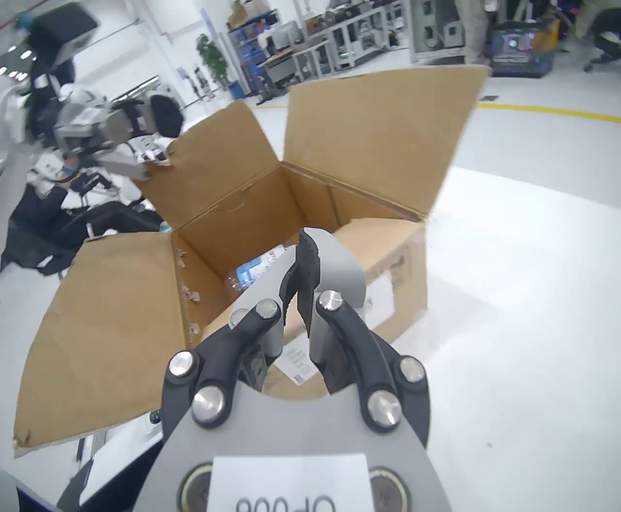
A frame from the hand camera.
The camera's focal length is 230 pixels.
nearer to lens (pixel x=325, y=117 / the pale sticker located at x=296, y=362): The pale sticker located at x=296, y=362
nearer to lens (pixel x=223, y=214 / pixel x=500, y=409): Pixel x=500, y=409
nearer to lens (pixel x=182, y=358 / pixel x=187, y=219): Pixel x=182, y=358
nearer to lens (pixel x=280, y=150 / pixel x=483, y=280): Pixel x=483, y=280
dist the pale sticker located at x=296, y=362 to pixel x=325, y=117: 0.284 m
